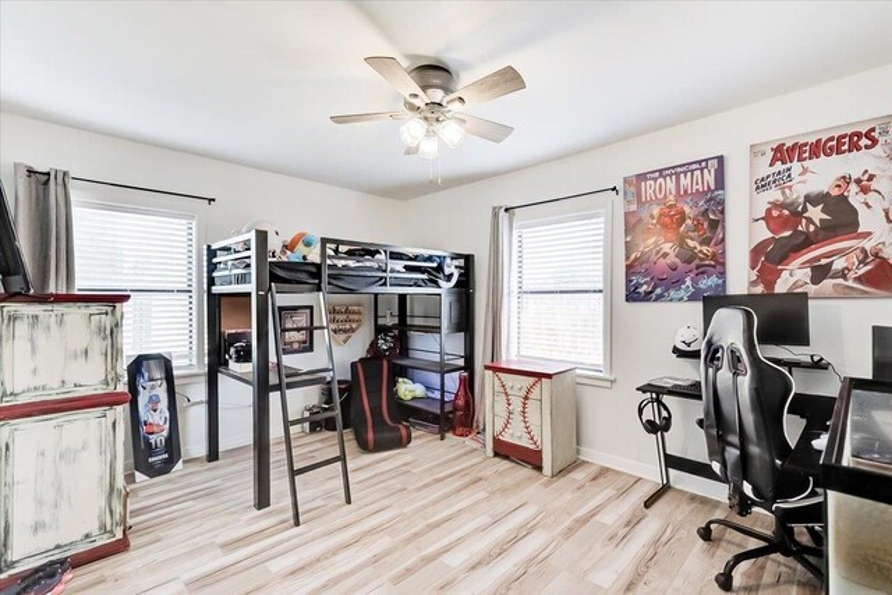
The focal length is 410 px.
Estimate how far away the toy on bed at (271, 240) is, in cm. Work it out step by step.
Edge pixels: (244, 225), (282, 256)
True size ≈ 35.4 cm
Size in the image = √((282 − 244)² + (256 − 225)²) = 49 px
Depth = focal length × true size / size in the image = 410 × 35.4 / 49 = 296.2 cm
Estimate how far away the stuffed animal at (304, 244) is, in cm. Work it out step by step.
Edge pixels: (284, 245), (319, 245)
True size ≈ 27.3 cm
Size in the image = 319 − 284 = 35 px
Depth = focal length × true size / size in the image = 410 × 27.3 / 35 = 319.8 cm
